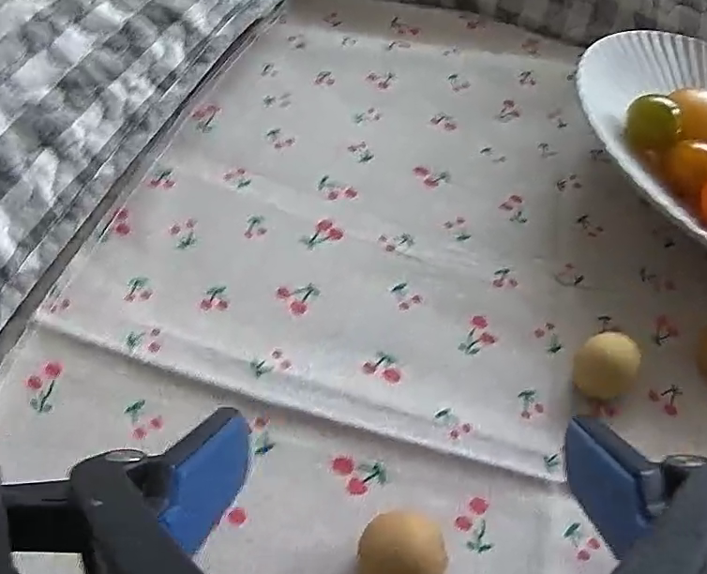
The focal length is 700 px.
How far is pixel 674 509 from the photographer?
8.3 cm

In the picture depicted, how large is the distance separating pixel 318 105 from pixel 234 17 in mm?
62

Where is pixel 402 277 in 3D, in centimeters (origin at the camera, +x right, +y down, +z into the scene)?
(2.0, -0.4, 28.1)

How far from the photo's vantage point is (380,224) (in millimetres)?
299

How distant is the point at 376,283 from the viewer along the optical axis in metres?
0.277

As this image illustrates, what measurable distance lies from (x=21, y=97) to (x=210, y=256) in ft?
0.332

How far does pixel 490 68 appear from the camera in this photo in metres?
0.384

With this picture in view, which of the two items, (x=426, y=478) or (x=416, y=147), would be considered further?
(x=416, y=147)

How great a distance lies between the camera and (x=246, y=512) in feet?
0.689

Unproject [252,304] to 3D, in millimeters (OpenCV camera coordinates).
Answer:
(-38, 7, 262)

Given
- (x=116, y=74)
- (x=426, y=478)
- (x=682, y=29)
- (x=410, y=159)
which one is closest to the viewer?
(x=426, y=478)

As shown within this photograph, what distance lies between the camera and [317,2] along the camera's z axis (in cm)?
41.0

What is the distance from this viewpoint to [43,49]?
264mm

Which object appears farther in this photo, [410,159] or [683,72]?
[683,72]

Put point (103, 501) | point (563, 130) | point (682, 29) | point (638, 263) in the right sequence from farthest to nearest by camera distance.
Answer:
1. point (682, 29)
2. point (563, 130)
3. point (638, 263)
4. point (103, 501)

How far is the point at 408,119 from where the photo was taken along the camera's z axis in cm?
35.0

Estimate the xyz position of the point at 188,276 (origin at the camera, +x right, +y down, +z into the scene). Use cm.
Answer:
(-6.4, -0.4, 26.6)

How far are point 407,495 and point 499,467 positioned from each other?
0.034 meters

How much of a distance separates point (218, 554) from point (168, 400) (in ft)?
0.187

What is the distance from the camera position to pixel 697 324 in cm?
28.7

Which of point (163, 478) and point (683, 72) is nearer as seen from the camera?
point (163, 478)

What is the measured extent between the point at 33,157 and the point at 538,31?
326 mm

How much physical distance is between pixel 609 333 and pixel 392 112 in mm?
165
